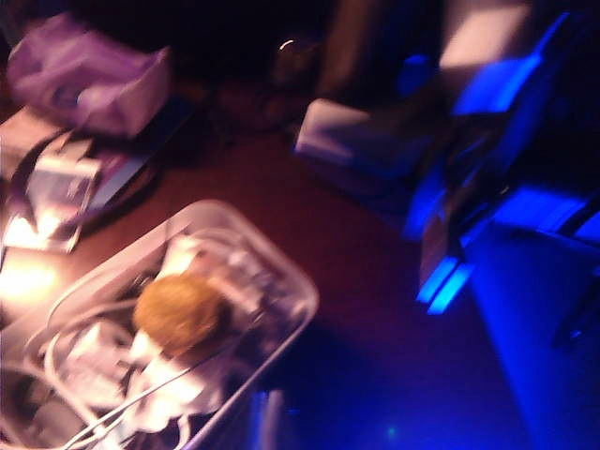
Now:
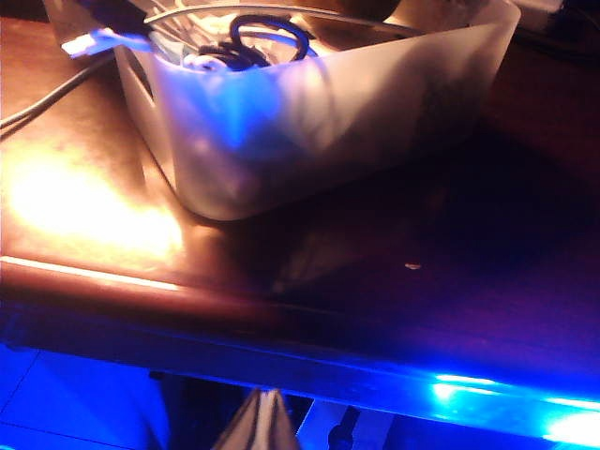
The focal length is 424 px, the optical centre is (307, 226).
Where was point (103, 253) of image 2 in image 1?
out of view
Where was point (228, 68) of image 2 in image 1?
out of view
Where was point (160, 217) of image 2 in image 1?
out of view
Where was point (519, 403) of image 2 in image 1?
out of view
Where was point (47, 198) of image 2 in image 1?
out of view
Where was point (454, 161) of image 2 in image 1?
[285, 374]
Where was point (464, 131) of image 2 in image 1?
[289, 348]
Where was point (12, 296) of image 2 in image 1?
out of view
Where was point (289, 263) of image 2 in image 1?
out of view
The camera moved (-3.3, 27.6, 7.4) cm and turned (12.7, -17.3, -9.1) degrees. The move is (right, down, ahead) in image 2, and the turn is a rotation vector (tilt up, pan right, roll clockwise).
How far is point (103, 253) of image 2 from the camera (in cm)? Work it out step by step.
Match in image 1: out of view, so can't triangulate
Estimated depth ~ 21.1 cm
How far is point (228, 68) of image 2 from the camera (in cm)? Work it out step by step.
Match in image 1: out of view, so can't triangulate
Estimated depth ~ 17.4 cm
